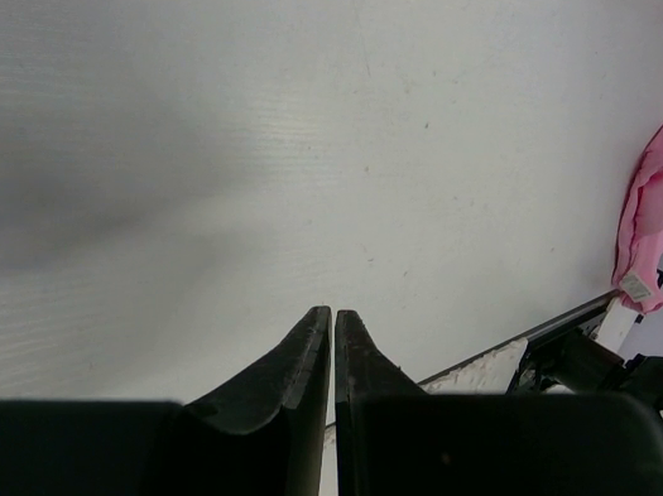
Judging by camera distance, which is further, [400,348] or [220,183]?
[400,348]

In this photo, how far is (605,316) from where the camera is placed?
0.61m

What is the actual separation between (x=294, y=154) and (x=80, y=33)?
8.4cm

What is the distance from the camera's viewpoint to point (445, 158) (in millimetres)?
260

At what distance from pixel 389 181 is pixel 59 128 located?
0.14 m

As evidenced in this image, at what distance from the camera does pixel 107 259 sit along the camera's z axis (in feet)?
0.55

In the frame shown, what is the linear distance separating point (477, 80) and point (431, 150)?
0.04 meters

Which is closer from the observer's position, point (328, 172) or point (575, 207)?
point (328, 172)

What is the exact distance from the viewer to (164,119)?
0.16m

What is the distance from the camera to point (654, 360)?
0.48 m

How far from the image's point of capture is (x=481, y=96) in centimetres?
25.6

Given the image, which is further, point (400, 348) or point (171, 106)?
point (400, 348)

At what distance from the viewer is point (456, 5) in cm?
21.5

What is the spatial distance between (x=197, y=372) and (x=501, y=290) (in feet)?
0.84

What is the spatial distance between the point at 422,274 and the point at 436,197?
52 millimetres

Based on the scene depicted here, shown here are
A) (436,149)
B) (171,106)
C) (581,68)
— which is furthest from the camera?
(581,68)

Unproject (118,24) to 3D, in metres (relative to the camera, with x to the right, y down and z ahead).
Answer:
(-0.059, -0.062, 0.139)

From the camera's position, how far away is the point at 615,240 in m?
0.51

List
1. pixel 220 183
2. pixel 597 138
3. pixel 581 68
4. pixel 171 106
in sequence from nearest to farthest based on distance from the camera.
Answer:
pixel 171 106 < pixel 220 183 < pixel 581 68 < pixel 597 138

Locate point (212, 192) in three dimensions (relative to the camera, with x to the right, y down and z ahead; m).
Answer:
(-0.043, -0.020, 0.182)

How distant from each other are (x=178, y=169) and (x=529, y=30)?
198mm

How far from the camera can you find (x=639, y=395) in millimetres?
459

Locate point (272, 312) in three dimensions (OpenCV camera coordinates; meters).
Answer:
(-0.027, 0.030, 0.230)
